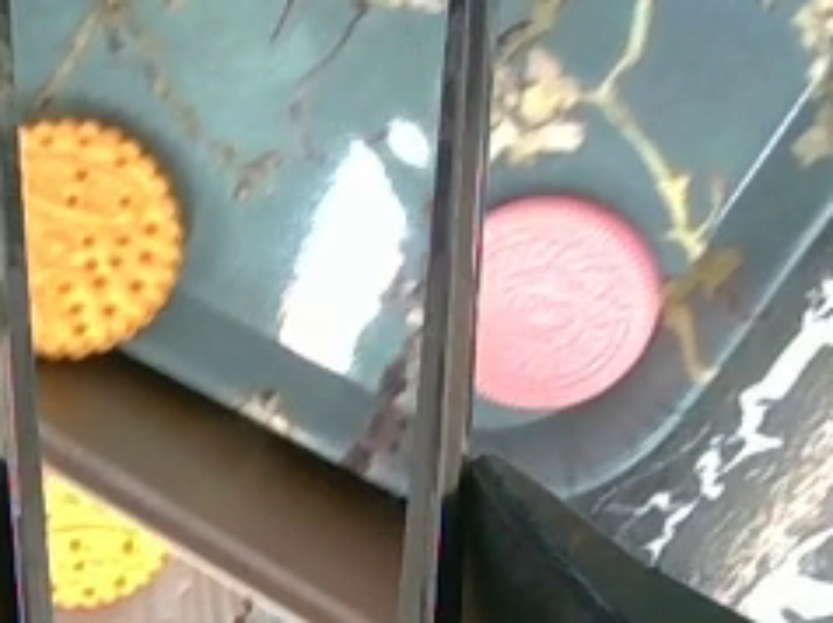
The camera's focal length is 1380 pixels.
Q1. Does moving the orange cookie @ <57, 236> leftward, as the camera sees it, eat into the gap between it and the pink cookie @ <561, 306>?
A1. No.

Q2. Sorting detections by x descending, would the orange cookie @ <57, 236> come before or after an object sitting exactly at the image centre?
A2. After.

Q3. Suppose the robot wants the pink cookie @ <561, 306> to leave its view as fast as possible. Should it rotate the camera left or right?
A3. Left.

